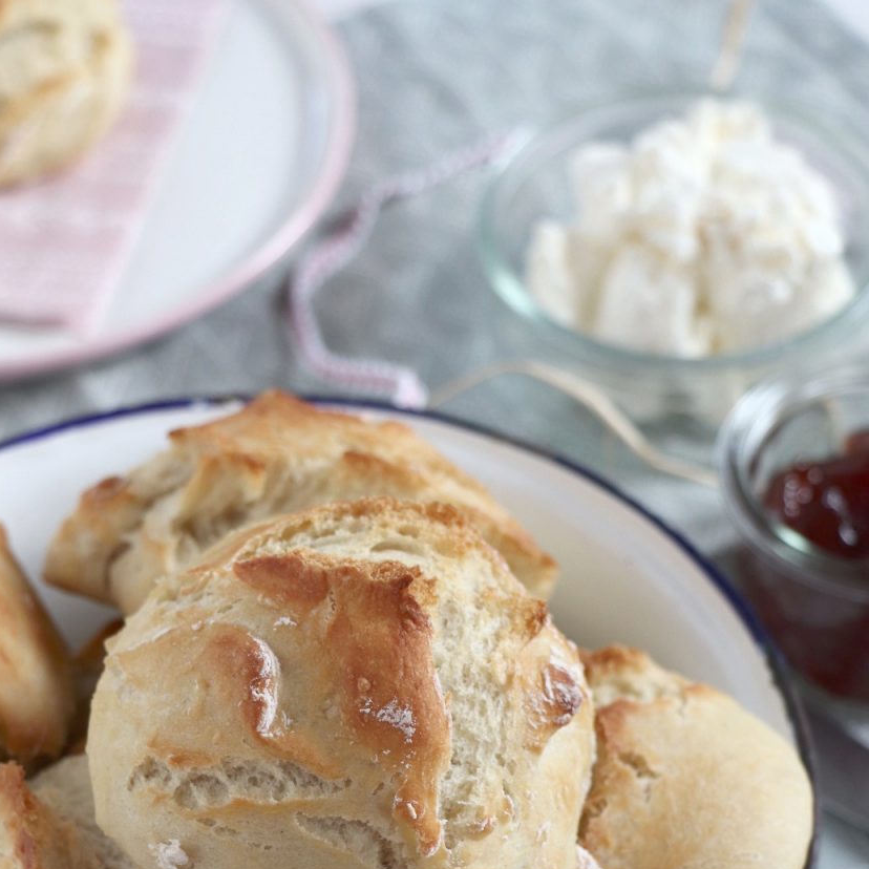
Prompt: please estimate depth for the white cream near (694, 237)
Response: The camera is 0.606 metres from the white cream near (694, 237).

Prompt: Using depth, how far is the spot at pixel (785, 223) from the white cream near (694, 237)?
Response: roughly 0.024 metres

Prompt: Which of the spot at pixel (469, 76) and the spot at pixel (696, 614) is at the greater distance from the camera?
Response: The spot at pixel (469, 76) is more distant.

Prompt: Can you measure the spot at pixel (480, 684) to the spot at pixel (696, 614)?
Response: Close to 0.094 metres.

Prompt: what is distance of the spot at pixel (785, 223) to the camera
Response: Approximately 0.607 metres.

